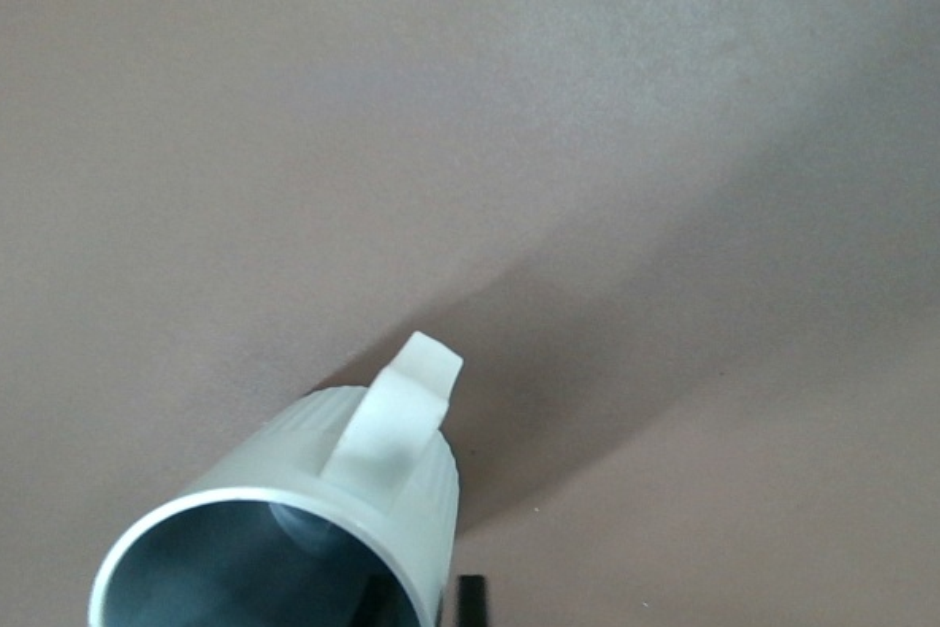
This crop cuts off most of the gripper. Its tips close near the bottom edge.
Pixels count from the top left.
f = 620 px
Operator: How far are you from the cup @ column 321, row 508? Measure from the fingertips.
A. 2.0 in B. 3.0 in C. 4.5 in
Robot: A.
